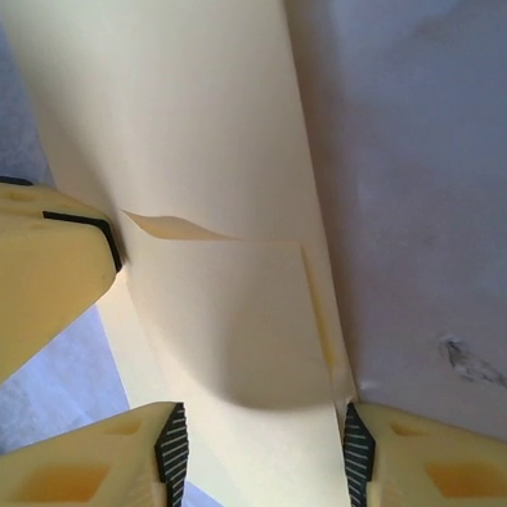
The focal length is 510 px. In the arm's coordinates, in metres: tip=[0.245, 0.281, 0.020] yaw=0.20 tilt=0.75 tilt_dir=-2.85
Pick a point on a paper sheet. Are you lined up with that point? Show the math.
Paper sheet: at (144, 26)
Going straight down, the gripper lands at: (295, 400)
Offset right in the image ≈ -0.037 m
Offset up in the image ≈ 0.066 m
Image right, in the arm's axes = (cos(yaw), sin(yaw)) = (cos(0.20), sin(0.20)) = (0.980, 0.199)
Image up, in the arm's axes = (-sin(yaw), cos(yaw)) = (-0.199, 0.980)
Move = offset right × image right + offset up × image up = -0.037 × (0.980, 0.199) + 0.066 × (-0.199, 0.980) = (-0.049, 0.057) m
Goal = tip + move = (0.245, 0.281) + (-0.049, 0.057) = (0.196, 0.338) m
Distance to move = √((-0.049)² + 0.057²) = 0.075 m
Lined up (within 0.02 m)? 0.075 ≥ 0.02, so no
